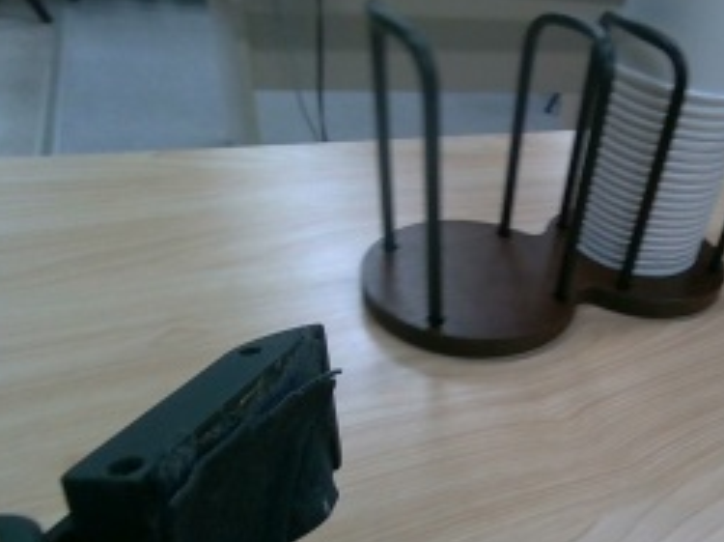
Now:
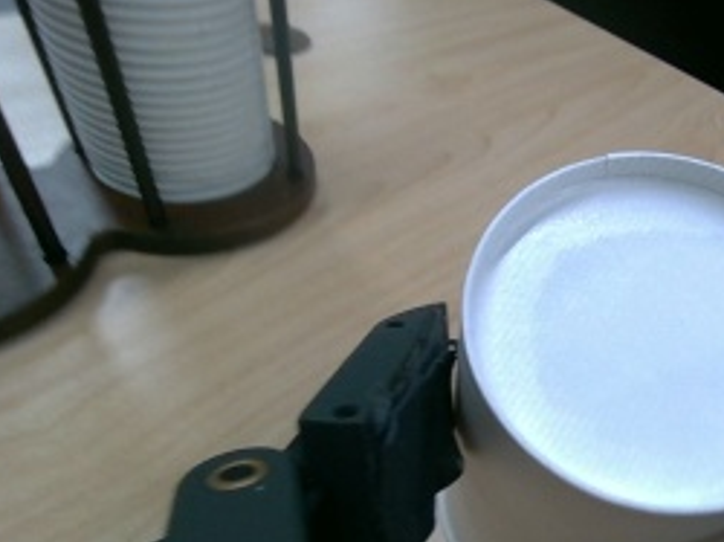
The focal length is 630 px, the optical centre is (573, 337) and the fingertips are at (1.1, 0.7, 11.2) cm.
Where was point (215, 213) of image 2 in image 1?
[660, 286]
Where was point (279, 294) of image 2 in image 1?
[709, 359]
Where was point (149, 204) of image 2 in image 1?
[624, 273]
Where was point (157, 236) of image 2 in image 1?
[622, 295]
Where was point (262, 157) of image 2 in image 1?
[695, 252]
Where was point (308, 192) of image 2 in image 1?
[723, 285]
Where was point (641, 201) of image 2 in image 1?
out of view
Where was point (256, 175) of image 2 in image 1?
[688, 264]
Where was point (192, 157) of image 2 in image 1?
[662, 242]
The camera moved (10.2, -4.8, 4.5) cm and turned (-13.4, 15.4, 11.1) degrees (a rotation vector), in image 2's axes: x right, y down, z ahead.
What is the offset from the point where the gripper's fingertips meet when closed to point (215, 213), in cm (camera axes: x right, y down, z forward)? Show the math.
Same point in image 1: (660, 286)
Lens distortion: small
Without the rotation = (660, 286) rotated by (13.4, -15.4, -11.1) degrees = (463, 132)
Disparity in x = 463 - 215 = 248 px
Pixels from centre = 463 - 573 = -110 px
Depth = (focal length * move right - pixels from centre * move ahead) / disparity = (630 * 10.2 - (-110) * 4.5) / 248 = (6426 - (-495)) / 248 = 6921 / 248 = 27.9 cm
Right of the camera ≈ -16.0 cm
Down from the camera ≈ -5.6 cm
From the fingertips = (right, down, depth) - fingertips = (-16.0, -5.6, 27.9) - (1.1, 0.7, 11.2) = (-17.1, -6.3, 16.7) cm
Would closing now pinch that exact spot? no
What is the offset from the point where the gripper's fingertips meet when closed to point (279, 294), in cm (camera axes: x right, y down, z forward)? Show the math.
Same point in image 1: (709, 359)
Lens distortion: small
Without the rotation = (709, 359) rotated by (13.4, -15.4, -11.1) degrees = (526, 201)
Disparity in x = 526 - 279 = 247 px
Pixels from centre = 526 - 573 = -47 px
Depth = (focal length * move right - pixels from centre * move ahead) / disparity = (630 * 10.2 - (-47) * 4.5) / 247 = (6426 - (-211.5)) / 247 = 6637.5 / 247 = 26.9 cm
Right of the camera = (x - centre x) * depth / focal length = (279 - 573) * 26.9 / 630 = -12.6 cm
Down from the camera = (y - centre y) * depth / focal length = (294 - 337) * 26.9 / 630 = -1.8 cm
From the fingertips = (right, down, depth) - fingertips = (-12.6, -1.8, 26.9) - (1.1, 0.7, 11.2) = (-13.7, -2.5, 15.7) cm
Would closing now pinch that exact spot? no
